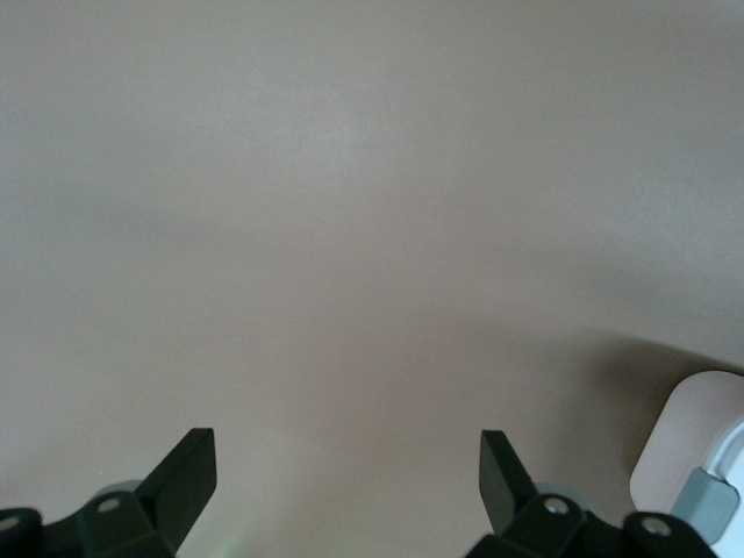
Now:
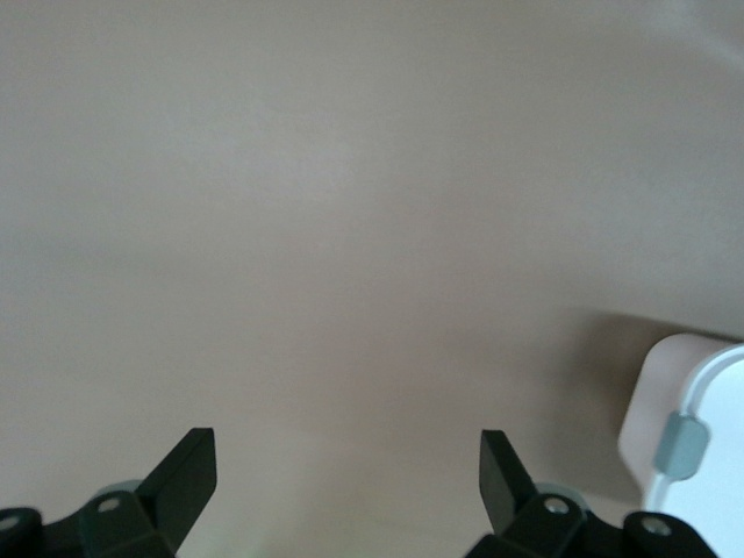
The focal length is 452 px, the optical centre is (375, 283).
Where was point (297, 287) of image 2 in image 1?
[289, 280]
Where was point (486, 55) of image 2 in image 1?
[519, 32]
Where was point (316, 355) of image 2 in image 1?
[306, 354]
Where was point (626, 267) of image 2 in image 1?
[659, 289]
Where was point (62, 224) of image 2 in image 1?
[49, 194]
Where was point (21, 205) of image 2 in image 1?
[8, 169]
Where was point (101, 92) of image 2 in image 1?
[92, 52]
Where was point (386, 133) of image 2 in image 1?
[397, 116]
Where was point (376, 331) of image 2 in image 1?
[371, 335]
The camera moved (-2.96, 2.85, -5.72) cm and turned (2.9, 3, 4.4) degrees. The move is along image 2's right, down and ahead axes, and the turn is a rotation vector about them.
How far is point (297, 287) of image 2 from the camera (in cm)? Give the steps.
In image 1: (289, 280)
Lens distortion: small
Corrected for the turn = (289, 280) rotated by (-2.9, -3, -4.4) degrees = (265, 311)
Disparity in x = 265 - 297 = -32 px
Pixels from centre = 265 - 375 = -110 px
Depth = (focal length * move right - pixels from centre * move ahead) / disparity = (452 * (-2.96) - (-110) * (-5.72)) / (-32) = (-1337.92 - 629.2) / (-32) = -1967.12 / (-32) = 61.5 cm
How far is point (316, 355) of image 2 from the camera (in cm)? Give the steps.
In image 1: (306, 354)
Lens distortion: small
Corrected for the turn = (306, 354) rotated by (-2.9, -3, -4.4) degrees = (287, 385)
Disparity in y = 385 - 355 = 30 px
Pixels from centre = 385 - 283 = 102 px
Depth = (focal length * move down - pixels from centre * move ahead) / disparity = (452 * 2.85 - 102 * (-5.72)) / 30 = (1288.2 - (-583.44)) / 30 = 1871.64 / 30 = 62.4 cm
